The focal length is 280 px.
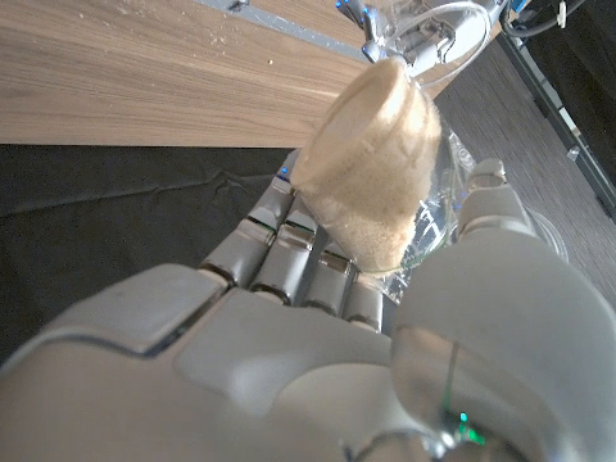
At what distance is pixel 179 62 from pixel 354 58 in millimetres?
316

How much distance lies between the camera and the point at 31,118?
44.5cm

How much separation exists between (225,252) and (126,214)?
1.565ft

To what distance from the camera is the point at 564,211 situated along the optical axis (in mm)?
1466

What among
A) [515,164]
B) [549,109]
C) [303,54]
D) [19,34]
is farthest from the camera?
[515,164]

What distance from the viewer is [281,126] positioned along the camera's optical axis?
2.184ft

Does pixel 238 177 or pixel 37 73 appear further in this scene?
pixel 238 177

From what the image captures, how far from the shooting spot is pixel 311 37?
49.5 centimetres

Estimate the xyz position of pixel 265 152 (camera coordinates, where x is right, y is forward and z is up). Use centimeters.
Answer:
(-9.5, 70.0, 17.1)

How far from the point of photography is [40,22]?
1.171 feet

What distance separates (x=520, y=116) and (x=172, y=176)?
189.2 centimetres

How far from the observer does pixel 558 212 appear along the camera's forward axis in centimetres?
148.8

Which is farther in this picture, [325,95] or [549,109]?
[549,109]

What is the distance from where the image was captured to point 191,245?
52.7 cm

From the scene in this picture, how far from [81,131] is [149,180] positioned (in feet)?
0.335

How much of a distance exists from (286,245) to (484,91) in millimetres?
2086

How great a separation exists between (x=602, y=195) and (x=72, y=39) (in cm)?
204.3

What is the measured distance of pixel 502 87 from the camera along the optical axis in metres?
1.596

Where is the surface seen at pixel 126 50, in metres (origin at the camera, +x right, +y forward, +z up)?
(-0.225, 0.411, 0.211)

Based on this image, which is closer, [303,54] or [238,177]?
[303,54]

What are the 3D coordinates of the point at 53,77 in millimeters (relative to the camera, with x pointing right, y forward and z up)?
(-305, 409, 173)

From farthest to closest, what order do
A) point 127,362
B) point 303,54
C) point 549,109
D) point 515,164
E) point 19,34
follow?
point 515,164
point 549,109
point 303,54
point 19,34
point 127,362

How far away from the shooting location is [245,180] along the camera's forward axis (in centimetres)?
63.9
